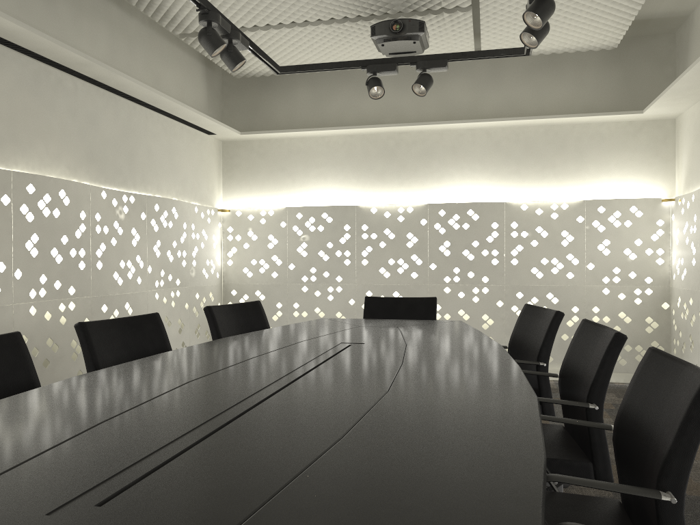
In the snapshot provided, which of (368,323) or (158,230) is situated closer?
(368,323)

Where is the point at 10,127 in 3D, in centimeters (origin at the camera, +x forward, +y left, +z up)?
(302, 169, 67)

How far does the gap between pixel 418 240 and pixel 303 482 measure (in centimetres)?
410

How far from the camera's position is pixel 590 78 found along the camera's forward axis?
4724 mm

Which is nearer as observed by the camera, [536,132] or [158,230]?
[158,230]

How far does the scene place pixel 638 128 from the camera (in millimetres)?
4650

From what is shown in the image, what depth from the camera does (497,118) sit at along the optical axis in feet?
15.3

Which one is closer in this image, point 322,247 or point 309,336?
point 309,336

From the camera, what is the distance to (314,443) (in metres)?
1.05

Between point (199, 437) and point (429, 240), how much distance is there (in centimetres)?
392

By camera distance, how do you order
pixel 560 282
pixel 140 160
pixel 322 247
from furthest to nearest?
pixel 322 247, pixel 560 282, pixel 140 160

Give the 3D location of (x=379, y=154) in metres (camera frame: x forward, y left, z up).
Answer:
(5.10, -0.25, 0.91)

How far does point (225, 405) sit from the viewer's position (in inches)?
52.2

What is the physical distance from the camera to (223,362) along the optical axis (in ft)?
6.14

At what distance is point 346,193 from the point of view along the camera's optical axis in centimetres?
517

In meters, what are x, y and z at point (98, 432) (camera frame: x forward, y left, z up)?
(1.13, 0.47, -0.32)

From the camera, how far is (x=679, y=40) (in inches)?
177

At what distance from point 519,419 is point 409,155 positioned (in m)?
4.03

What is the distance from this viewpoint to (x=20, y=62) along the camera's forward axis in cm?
309

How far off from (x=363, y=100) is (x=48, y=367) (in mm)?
3218

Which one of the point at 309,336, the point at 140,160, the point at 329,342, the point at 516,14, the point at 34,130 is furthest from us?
the point at 140,160

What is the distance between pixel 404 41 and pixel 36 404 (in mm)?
2956

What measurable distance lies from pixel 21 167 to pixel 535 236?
3512mm
